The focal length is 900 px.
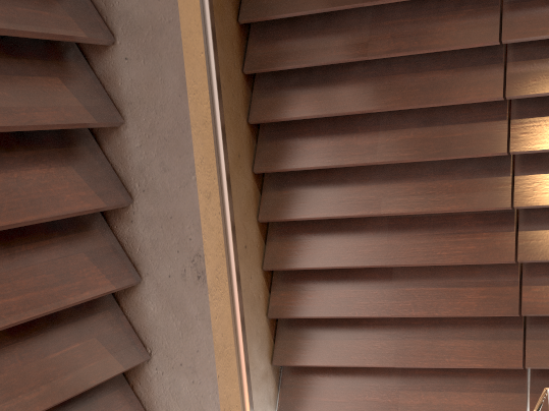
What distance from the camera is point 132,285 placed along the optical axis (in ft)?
7.13

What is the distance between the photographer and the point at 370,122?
3.34 meters

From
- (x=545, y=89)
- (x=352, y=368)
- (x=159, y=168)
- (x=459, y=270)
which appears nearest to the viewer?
(x=159, y=168)

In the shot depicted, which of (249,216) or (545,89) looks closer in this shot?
(545,89)

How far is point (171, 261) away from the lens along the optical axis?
216 cm

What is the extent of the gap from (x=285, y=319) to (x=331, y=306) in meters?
0.25

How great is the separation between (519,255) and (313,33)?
112 cm

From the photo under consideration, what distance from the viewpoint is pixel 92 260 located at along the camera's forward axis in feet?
6.83

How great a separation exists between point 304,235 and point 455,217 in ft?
1.96

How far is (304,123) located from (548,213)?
0.98m

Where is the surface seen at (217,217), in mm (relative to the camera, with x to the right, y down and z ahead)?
(-136, 28, 2185)

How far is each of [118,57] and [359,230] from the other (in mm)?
1475

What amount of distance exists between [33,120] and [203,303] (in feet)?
1.89

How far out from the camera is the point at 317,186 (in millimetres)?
3431

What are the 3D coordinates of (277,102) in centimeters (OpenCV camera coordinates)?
(1, -39, 343)

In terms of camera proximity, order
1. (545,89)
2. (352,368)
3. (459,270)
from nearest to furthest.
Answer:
(545,89) < (459,270) < (352,368)

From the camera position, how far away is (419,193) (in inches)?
127

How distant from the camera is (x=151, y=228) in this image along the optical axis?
217 centimetres

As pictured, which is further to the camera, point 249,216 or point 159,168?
point 249,216

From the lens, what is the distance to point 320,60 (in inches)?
130

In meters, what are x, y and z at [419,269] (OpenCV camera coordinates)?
(0.54, 0.24, 3.32)

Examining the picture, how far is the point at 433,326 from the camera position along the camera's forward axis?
3309 millimetres

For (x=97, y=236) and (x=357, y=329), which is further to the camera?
(x=357, y=329)
